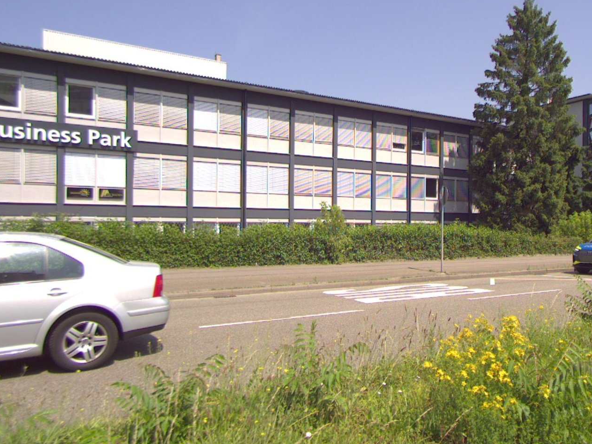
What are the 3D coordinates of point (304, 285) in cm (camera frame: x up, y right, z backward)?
(-160, 24, -1213)

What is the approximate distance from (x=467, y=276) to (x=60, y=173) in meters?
21.8

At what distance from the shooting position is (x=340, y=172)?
3276 cm

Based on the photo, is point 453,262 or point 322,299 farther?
point 453,262

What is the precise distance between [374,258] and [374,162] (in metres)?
16.7

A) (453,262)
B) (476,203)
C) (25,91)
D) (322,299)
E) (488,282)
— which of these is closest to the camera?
(322,299)

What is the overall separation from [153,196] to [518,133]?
78.7ft

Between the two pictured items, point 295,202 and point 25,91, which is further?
point 295,202

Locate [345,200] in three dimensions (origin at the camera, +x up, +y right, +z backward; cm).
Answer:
(150, 356, -3291)

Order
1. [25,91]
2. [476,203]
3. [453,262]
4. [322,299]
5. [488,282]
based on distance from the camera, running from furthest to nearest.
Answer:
[476,203] → [25,91] → [453,262] → [488,282] → [322,299]

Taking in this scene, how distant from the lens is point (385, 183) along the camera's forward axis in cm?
3438

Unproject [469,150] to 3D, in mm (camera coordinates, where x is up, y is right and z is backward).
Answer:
(5844, 14692, -37424)

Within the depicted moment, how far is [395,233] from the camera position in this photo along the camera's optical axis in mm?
19249

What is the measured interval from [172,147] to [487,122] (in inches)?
849

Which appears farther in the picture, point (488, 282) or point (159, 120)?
point (159, 120)

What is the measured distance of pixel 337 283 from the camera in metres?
12.4

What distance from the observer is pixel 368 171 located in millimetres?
33688

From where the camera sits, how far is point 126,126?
2720 cm

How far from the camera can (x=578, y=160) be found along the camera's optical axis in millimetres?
38039

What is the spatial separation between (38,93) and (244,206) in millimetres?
12043

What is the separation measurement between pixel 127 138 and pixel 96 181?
110 inches

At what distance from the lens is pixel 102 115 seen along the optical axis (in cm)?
2688

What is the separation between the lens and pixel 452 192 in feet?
121
